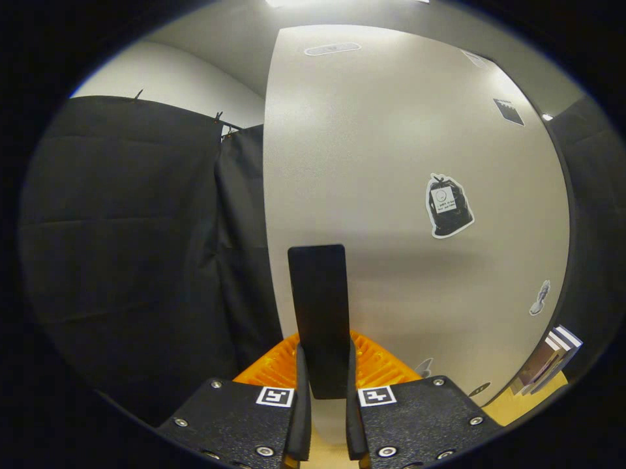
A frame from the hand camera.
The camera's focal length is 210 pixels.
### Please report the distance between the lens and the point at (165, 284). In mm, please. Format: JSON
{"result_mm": 753}

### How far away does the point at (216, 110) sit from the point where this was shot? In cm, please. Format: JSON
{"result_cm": 139.8}

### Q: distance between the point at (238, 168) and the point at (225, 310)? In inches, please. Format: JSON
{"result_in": 34.1}

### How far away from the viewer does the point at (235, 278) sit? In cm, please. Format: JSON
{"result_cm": 96.7}

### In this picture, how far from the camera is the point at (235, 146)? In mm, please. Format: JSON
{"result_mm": 1163}

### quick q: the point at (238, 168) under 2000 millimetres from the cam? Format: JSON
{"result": true}

